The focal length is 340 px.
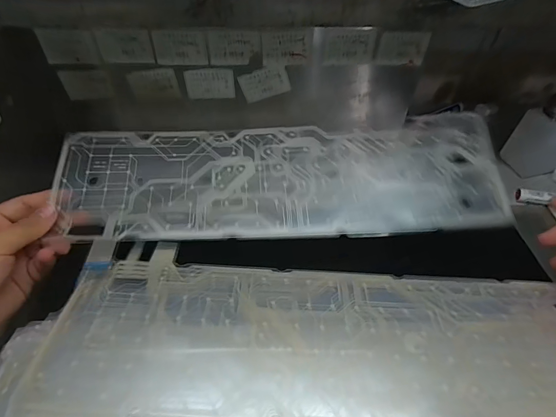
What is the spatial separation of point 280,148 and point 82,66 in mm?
268

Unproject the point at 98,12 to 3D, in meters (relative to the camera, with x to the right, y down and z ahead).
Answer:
(-0.130, -0.143, 0.249)

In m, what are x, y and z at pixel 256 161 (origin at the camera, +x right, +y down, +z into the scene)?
(-0.021, -0.048, 0.350)

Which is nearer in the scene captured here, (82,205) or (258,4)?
(258,4)

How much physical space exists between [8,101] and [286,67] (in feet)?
1.029

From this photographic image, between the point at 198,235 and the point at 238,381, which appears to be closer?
the point at 238,381

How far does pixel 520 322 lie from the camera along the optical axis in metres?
0.265

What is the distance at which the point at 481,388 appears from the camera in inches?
8.99

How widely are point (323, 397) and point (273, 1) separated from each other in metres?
0.273

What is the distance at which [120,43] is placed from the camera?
15.37 inches

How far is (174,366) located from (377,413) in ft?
0.451

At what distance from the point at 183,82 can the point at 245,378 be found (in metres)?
0.352

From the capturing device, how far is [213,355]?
242 mm

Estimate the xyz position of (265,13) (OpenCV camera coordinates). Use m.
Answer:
(-0.009, -0.142, 0.249)

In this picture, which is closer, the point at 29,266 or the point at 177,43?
the point at 29,266

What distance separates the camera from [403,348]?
0.811ft

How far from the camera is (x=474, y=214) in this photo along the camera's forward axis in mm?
322

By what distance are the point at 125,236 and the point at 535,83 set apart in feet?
2.498

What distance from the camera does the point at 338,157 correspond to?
1.144 ft

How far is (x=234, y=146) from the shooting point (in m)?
0.357

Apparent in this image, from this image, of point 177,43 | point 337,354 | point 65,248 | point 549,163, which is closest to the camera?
point 337,354

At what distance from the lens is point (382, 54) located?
1.361ft

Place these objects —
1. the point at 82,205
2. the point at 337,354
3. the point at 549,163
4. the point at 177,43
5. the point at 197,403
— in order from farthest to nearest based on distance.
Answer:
the point at 549,163 > the point at 177,43 > the point at 82,205 > the point at 337,354 > the point at 197,403
